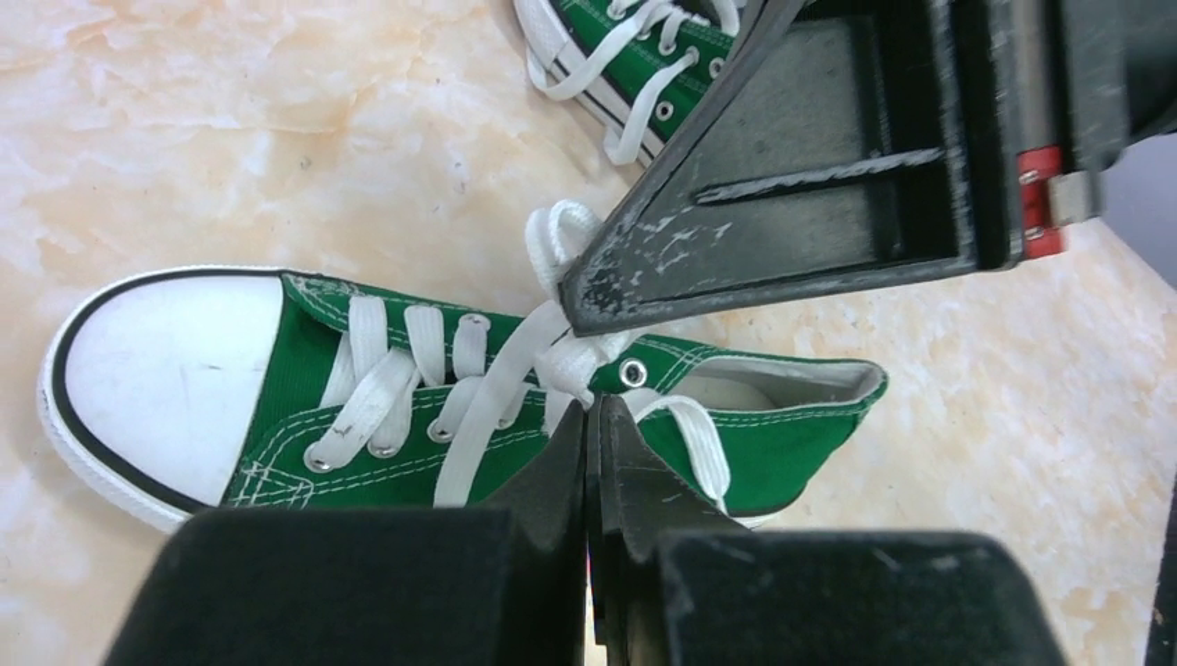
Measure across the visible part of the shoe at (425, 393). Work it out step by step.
Actual size ≈ 25.3 cm
Endpoints: (41, 400), (884, 386)
Size in the image = √((884 − 41)² + (400 − 386)²) = 843 px
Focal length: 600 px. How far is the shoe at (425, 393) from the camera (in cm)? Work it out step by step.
Depth = focal length × actual size / size in the image = 600 × 25.3 / 843 = 18.0 cm
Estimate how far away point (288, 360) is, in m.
0.173
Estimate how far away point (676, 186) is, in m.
0.126
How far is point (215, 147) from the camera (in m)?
0.241
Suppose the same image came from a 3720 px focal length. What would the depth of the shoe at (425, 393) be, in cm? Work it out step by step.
Depth = focal length × actual size / size in the image = 3720 × 25.3 / 843 = 111.6 cm
